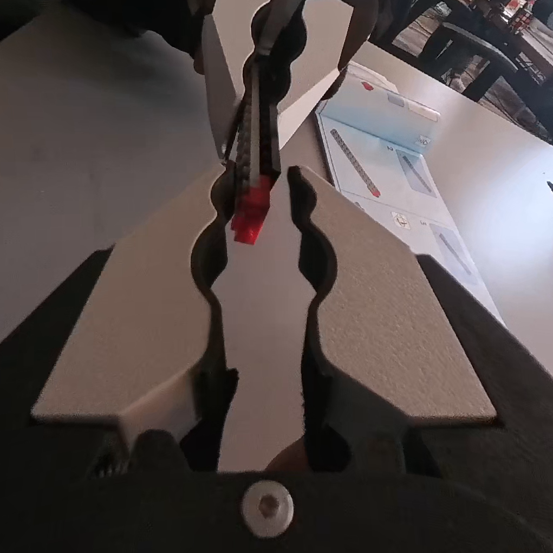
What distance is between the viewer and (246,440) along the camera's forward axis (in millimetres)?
191

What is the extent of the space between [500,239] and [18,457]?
0.43 meters

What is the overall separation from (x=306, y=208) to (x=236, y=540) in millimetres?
85

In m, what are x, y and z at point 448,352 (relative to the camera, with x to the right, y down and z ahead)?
(0.029, 0.012, 0.078)

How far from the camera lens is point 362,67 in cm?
50.6

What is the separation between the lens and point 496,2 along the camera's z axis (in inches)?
61.36

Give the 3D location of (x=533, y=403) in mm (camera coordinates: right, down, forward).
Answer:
(40, 18, 72)

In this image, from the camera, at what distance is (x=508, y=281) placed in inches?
14.59

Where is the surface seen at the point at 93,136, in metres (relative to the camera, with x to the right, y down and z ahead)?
(-0.106, -0.083, 0.241)

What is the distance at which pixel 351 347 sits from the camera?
0.256 feet

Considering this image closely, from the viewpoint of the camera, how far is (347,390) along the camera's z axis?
0.240 ft

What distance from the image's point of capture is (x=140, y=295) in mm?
85

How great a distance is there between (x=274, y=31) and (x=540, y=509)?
0.762 feet

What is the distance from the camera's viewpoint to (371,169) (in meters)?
0.37

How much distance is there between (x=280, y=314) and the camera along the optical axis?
236 mm
